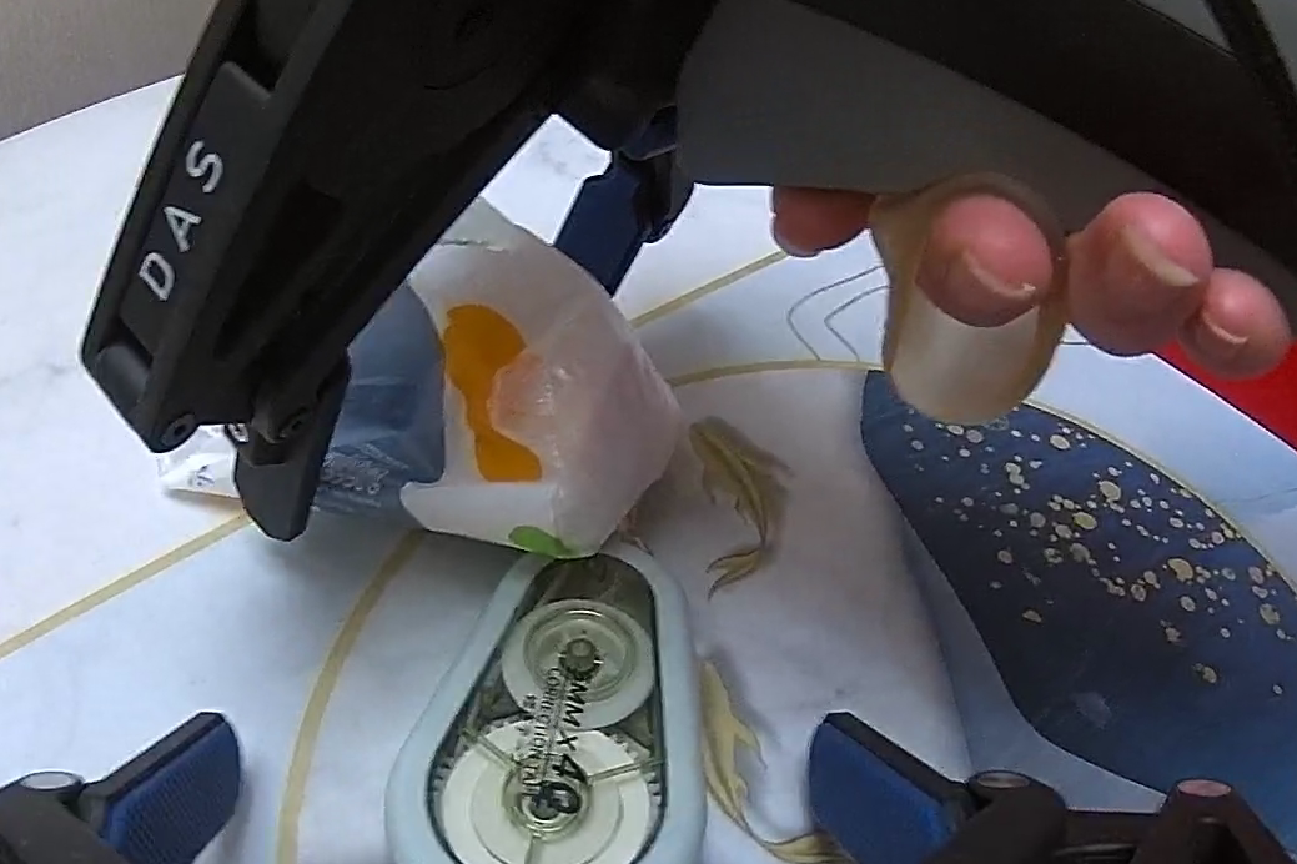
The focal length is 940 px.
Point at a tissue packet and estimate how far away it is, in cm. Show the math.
Position in the image: (503, 408)
Endpoints: (414, 523), (603, 289)
Span in pixels = sqrt((603 - 414)**2 + (523 - 289)**2) = 301 px
Actual span ~ 5.3 cm
Depth = focal length * actual span / span in pixels = 940 * 5.3 / 301 = 16.6 cm
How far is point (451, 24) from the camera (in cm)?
9.7
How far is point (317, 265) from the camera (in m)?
0.12
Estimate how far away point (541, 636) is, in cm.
16.6
